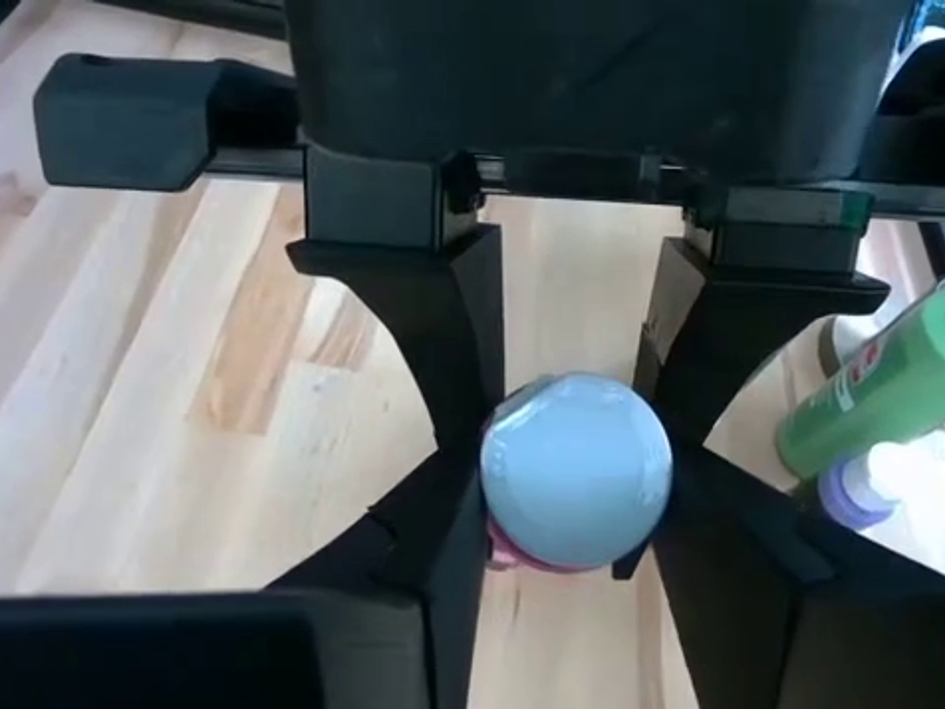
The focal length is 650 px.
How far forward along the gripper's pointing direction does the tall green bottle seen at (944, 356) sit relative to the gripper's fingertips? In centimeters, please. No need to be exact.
16 centimeters
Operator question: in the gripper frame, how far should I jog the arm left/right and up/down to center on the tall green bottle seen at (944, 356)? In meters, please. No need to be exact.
right by 0.17 meters and down by 0.04 meters
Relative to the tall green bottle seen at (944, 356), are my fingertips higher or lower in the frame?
lower
